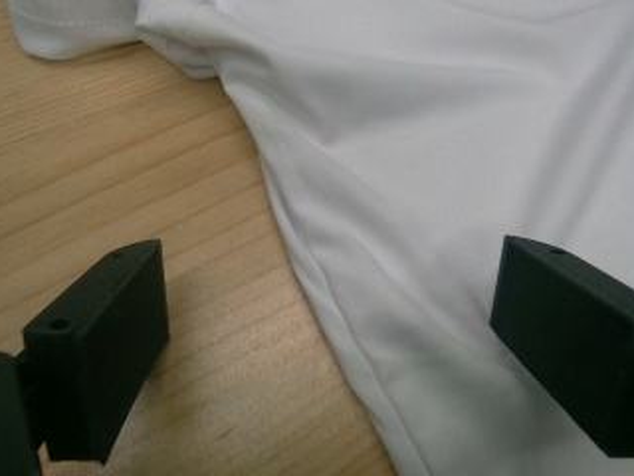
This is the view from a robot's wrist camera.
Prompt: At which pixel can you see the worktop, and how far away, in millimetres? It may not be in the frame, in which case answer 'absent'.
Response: [64, 169], 118 mm

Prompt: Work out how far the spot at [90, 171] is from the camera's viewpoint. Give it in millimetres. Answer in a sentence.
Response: I'd estimate 118 mm.

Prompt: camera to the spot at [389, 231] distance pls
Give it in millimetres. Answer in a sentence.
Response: The depth is 116 mm.

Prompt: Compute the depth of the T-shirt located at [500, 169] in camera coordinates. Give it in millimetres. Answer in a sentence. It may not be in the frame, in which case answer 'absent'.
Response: I'd say 129 mm.

